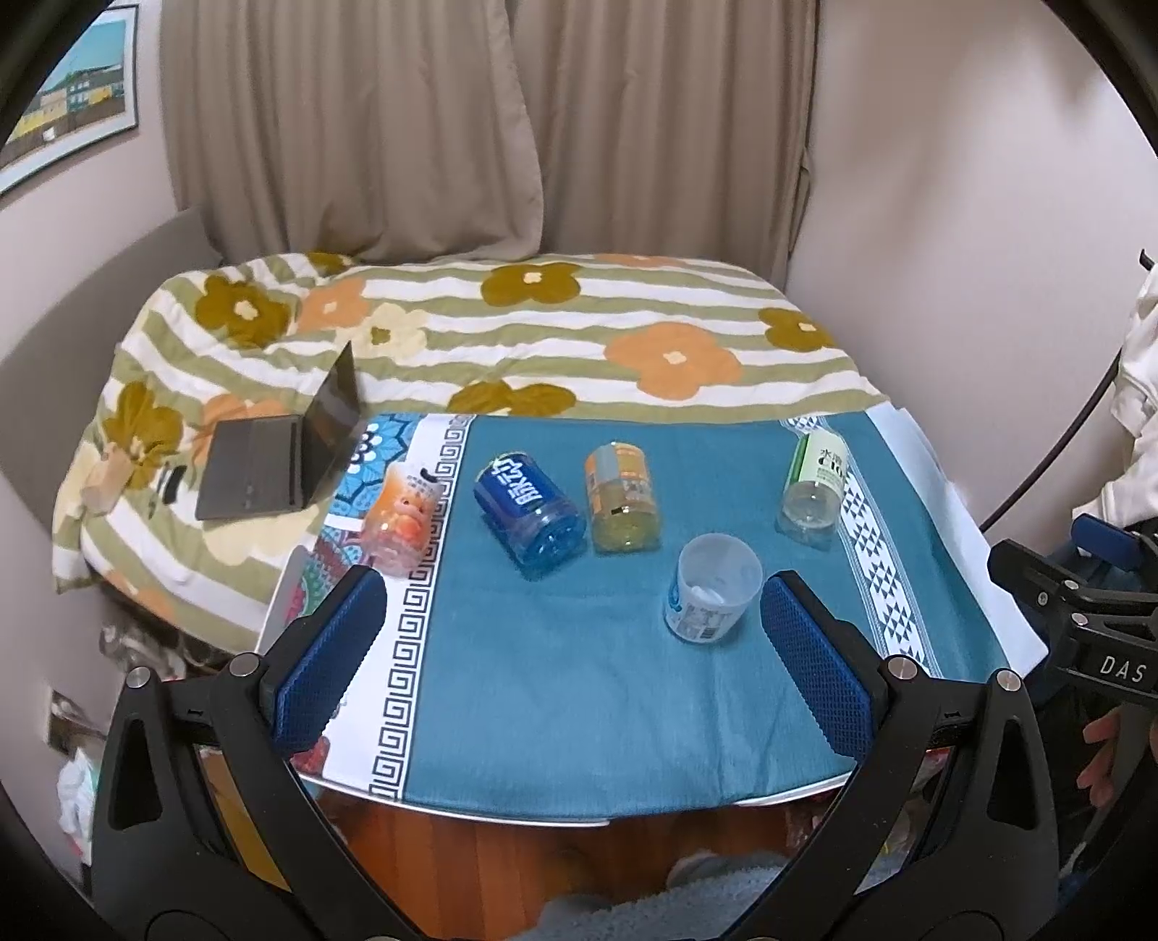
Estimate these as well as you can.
If this photo were turned upside down, which would then appear lower in it: the translucent white cup or the laptop?
Answer: the laptop
Claim one: the yellow bottle at (623, 499) sits left of the laptop. Claim two: the yellow bottle at (623, 499) sits right of the laptop. Which claim is true, the first claim or the second claim?
Answer: the second claim
Split the photo with one vertical cut so the laptop and the yellow bottle at (623, 499) land in different parts: is the yellow bottle at (623, 499) in the right or left part?
Answer: right
Pick the item nearer the photo's right edge: the pink-orange bottle at (402, 517) or the translucent white cup?
Answer: the translucent white cup
Would the laptop need a longer hook than the translucent white cup to pull it in to the camera?
Answer: yes
A list sorted from nearest to farthest from the camera puts the laptop before the blue bottle at (532, 510). Is that order wrong or correct?
Answer: wrong
